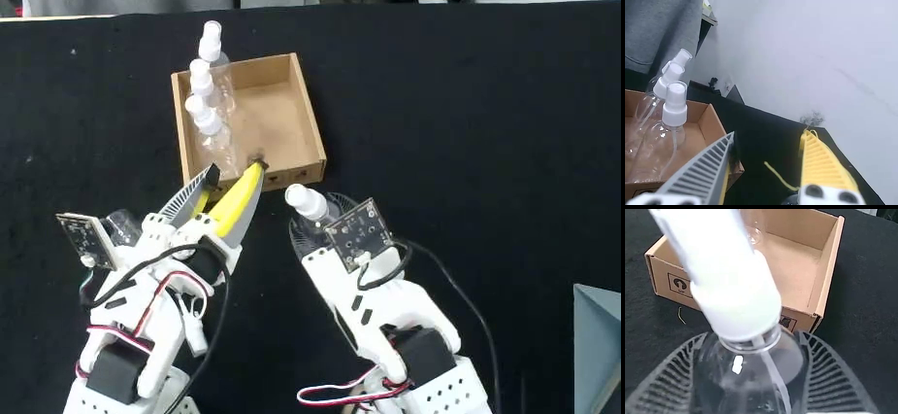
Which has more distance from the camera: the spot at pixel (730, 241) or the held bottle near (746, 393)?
the held bottle near (746, 393)

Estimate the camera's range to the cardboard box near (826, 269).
25.2 centimeters

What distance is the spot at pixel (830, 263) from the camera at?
25.5 centimeters

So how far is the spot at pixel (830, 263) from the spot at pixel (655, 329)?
16.8 centimeters

